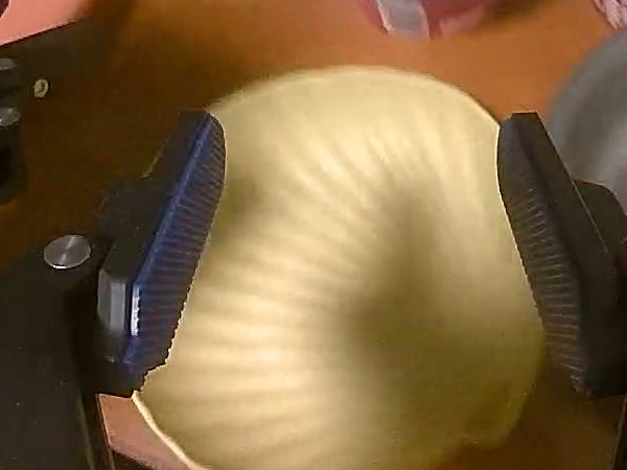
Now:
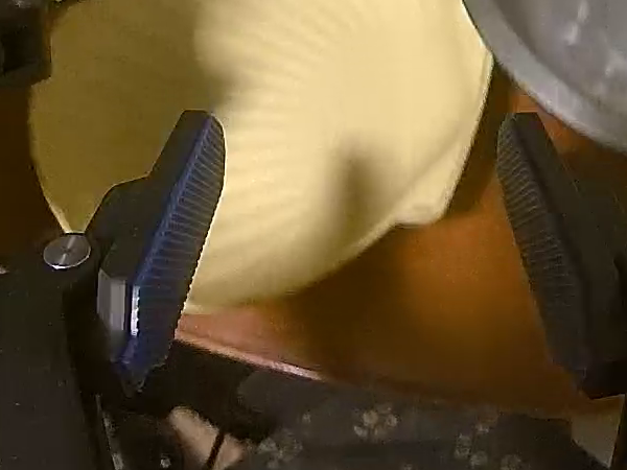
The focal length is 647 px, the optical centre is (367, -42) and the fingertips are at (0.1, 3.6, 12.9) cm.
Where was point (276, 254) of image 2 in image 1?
[336, 451]
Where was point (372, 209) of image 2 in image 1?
[435, 423]
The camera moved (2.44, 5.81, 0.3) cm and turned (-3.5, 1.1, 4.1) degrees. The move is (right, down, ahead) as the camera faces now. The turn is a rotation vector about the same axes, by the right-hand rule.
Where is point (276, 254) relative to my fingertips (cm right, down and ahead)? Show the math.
Same point in image 1: (336, 451)
Lens distortion: too large to triangulate
Depth ≈ 15.5 cm
Right of the camera ≈ -2.4 cm
Down from the camera ≈ 7.7 cm
Offset = (right, down, depth) - fingertips = (-2.4, 7.7, 15.5) - (0.1, 3.6, 12.9) = (-2.5, 4.1, 2.6) cm
Would the fingertips close on that exact spot? no
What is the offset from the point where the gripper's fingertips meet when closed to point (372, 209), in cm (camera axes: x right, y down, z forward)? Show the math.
Same point in image 1: (435, 423)
Lens distortion: too large to triangulate
Depth ≈ 16.4 cm
Right of the camera ≈ 0.1 cm
Down from the camera ≈ 6.7 cm
Offset = (right, down, depth) - fingertips = (0.1, 6.7, 16.4) - (0.1, 3.6, 12.9) = (0.0, 3.1, 3.5) cm
Would the fingertips close on that exact spot? no
